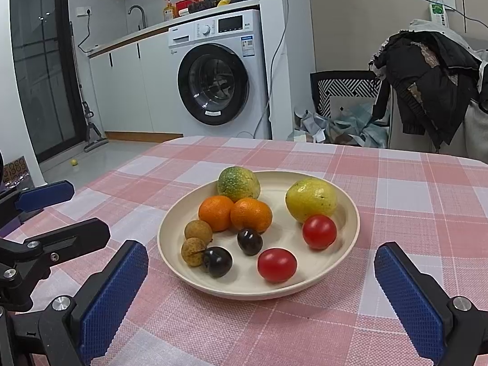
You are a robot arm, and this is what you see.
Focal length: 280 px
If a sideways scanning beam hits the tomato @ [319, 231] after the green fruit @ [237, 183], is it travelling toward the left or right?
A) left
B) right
B
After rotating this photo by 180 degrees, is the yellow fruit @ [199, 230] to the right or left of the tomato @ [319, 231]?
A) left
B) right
B
